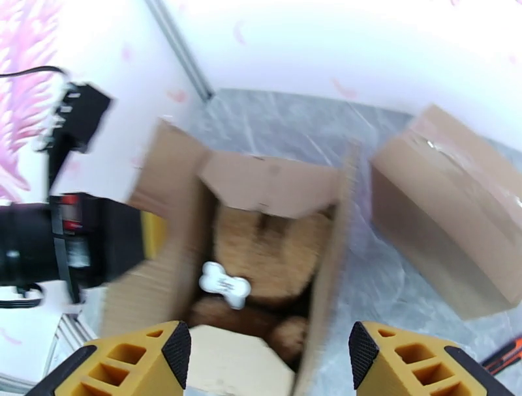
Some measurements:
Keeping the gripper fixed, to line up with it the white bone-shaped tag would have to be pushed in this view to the right.
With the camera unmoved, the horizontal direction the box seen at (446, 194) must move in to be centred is left.
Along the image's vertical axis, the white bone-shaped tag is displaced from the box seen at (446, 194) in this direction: down.
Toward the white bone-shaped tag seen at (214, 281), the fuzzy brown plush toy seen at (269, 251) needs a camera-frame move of 0.054m to the left, 0.031m down and 0.004m back.
